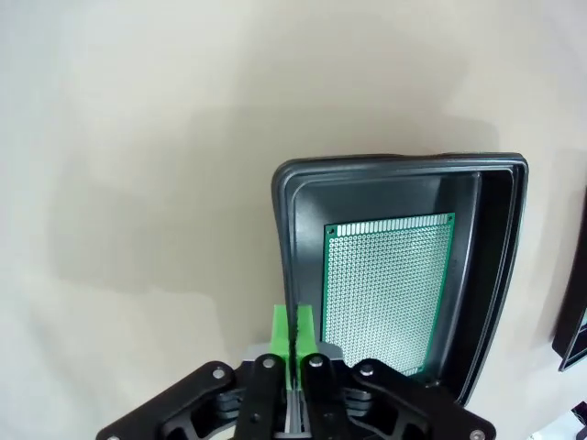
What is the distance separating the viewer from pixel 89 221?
0.153 metres

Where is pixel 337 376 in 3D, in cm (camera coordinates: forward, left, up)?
(10.1, -1.5, -5.0)

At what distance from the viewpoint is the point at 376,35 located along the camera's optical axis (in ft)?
0.494

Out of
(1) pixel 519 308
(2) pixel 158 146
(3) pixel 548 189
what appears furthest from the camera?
(1) pixel 519 308

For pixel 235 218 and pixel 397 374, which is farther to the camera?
pixel 235 218

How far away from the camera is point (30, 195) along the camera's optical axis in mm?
143

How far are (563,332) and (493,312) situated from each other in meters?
0.163

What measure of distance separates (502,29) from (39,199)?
0.983ft

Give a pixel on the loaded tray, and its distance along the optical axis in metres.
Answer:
(285, 238), 0.113 metres

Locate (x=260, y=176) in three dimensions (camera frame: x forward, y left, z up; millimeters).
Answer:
(162, 16, 24)

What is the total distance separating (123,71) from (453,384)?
0.276m

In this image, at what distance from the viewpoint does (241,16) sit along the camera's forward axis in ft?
0.454

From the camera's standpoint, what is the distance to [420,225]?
159 millimetres

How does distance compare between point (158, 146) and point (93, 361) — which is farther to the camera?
point (93, 361)

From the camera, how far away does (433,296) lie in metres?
0.177

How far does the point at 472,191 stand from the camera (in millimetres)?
160

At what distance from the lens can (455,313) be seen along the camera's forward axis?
0.185 meters

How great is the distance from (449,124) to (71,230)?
8.69 inches
